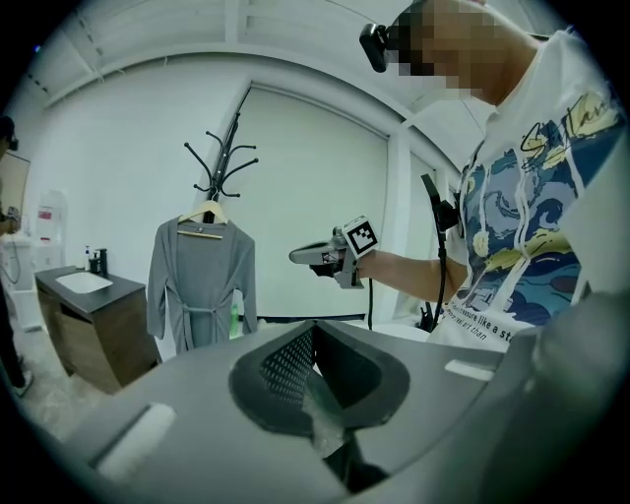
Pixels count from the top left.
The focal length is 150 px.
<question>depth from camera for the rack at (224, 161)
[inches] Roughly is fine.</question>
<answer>24 inches from the camera.</answer>
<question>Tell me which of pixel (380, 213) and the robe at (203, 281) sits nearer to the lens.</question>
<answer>The robe at (203, 281), it seems.</answer>
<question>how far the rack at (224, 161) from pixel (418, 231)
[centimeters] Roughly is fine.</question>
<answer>Somewhere around 195 centimeters.</answer>
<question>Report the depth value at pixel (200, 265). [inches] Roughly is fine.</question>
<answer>21 inches, roughly.</answer>
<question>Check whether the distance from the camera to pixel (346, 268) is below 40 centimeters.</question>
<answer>yes</answer>
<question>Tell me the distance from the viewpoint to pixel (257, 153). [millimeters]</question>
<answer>Looks like 981 millimeters.</answer>
